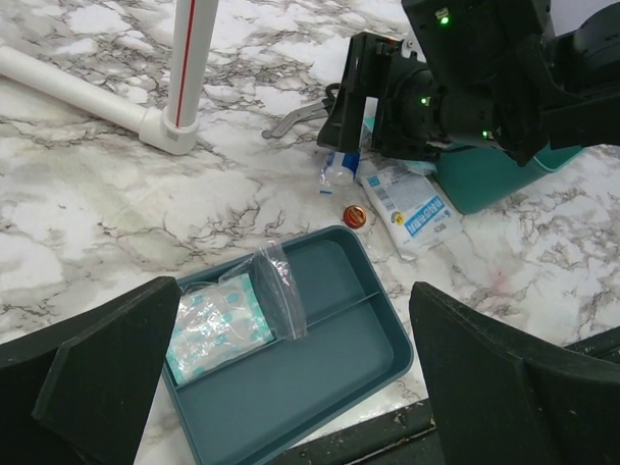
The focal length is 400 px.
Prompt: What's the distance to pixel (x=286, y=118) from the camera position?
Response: 46.5 cm

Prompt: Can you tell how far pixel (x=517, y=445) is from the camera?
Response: 7.1 cm

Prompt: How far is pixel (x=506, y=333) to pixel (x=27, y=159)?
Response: 39.1 cm

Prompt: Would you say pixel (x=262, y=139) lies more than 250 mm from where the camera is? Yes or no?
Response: yes

